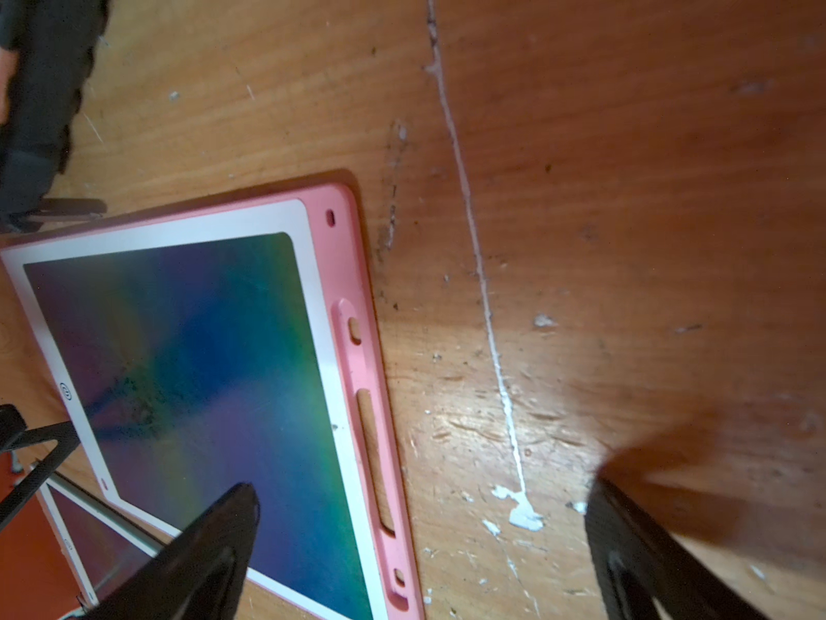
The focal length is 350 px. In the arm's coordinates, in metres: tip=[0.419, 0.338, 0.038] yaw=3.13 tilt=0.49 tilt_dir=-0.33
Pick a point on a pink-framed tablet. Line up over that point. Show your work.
Pink-framed tablet: at (190, 315)
Where the gripper would land: (456, 451)
Offset right in the picture ~ -0.126 m
Offset up in the picture ~ 0.025 m
Picture right, in the arm's axes = (cos(yaw), sin(yaw)) = (cos(3.13), sin(3.13)) = (-1.000, 0.012)
Picture up, in the arm's axes = (-sin(yaw), cos(yaw)) = (-0.012, -1.000)
Move = offset right * picture right + offset up * picture up = -0.126 * (-1.000, 0.012) + 0.025 * (-0.012, -1.000) = (0.126, -0.027) m
Goal = tip + move = (0.419, 0.338) + (0.126, -0.027) = (0.545, 0.311) m
Distance to move = sqrt(0.126**2 + (-0.027)**2) = 0.129 m
Already lined up (within 0.02 m)? 0.129 >= 0.02, so no
